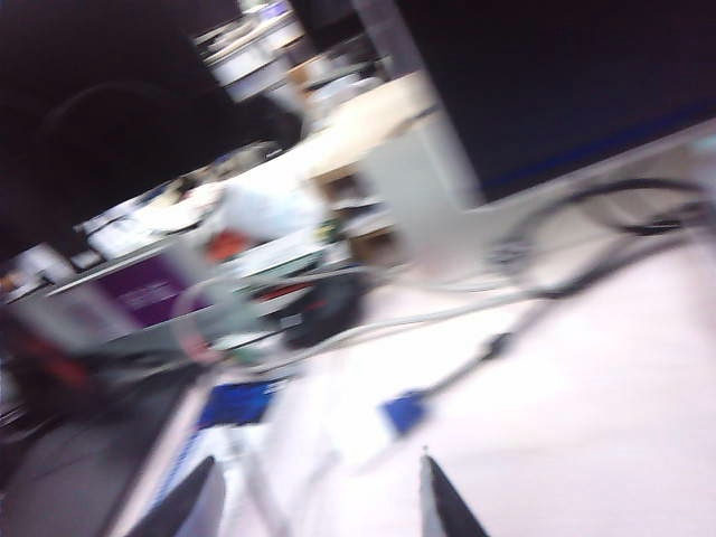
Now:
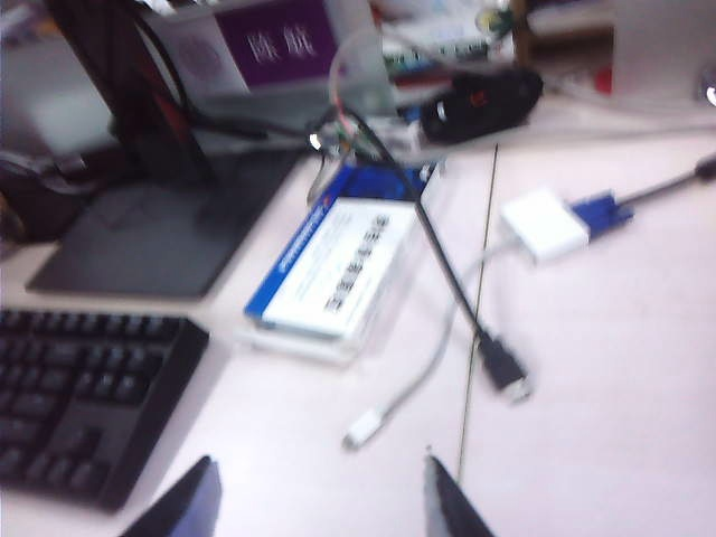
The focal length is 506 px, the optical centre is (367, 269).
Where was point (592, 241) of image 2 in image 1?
[402, 434]
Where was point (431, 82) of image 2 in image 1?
[286, 290]
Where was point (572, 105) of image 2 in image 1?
[401, 290]
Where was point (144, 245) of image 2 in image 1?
[53, 495]
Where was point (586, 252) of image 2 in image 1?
[397, 446]
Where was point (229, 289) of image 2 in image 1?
[115, 534]
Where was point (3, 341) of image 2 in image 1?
out of view
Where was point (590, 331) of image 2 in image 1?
out of view
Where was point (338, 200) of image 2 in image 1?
[204, 426]
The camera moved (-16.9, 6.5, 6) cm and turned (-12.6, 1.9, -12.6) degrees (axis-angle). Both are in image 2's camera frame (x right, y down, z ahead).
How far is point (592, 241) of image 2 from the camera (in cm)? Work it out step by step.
In image 1: (402, 434)
Lens distortion: small
Corrected for the turn = (402, 434) rotated by (12.6, -1.9, 12.6) degrees = (361, 320)
Parallax in x = 361 - 592 = -231 px
Pixels from centre = 361 - 367 = -6 px
Depth = (focal length · move right - pixels from centre · move ahead) / parallax = (506 · (-16.9) - (-6) · 6) / (-231) = (-8551.4 - (-36)) / (-231) = -8515.4 / (-231) = 36.9 cm
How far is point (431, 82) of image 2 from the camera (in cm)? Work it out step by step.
In image 1: (286, 290)
Lens distortion: small
Corrected for the turn = (286, 290) rotated by (12.6, -1.9, 12.6) degrees = (277, 158)
Parallax in x = 277 - 431 = -154 px
Pixels from centre = 277 - 367 = -90 px
Depth = (focal length · move right - pixels from centre · move ahead) / parallax = (506 · (-16.9) - (-90) · 6) / (-154) = (-8551.4 - (-540)) / (-154) = -8011.4 / (-154) = 52.0 cm
